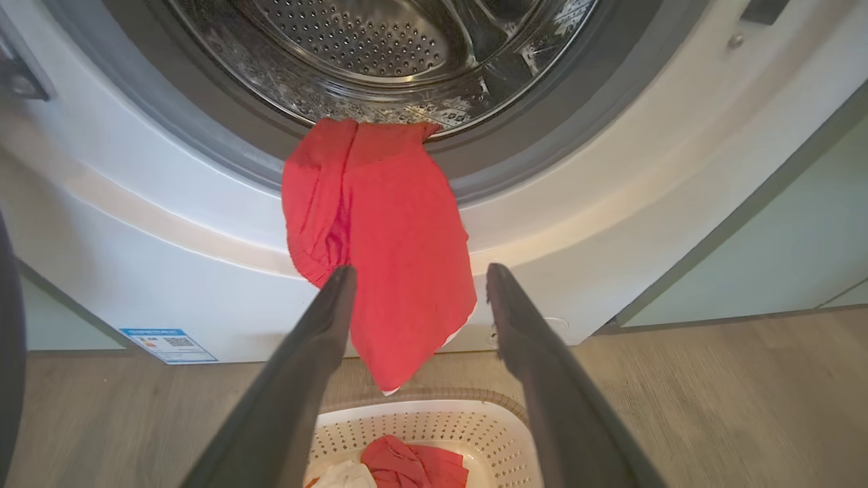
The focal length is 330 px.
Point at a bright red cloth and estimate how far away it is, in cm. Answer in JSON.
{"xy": [386, 257], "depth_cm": 25.7}
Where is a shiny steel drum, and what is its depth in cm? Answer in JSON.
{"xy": [367, 41], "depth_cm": 50.0}
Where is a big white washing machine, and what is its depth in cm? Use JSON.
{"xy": [645, 202], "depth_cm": 26.4}
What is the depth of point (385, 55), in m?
0.515
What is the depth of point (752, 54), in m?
0.189
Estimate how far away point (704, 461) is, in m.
0.462
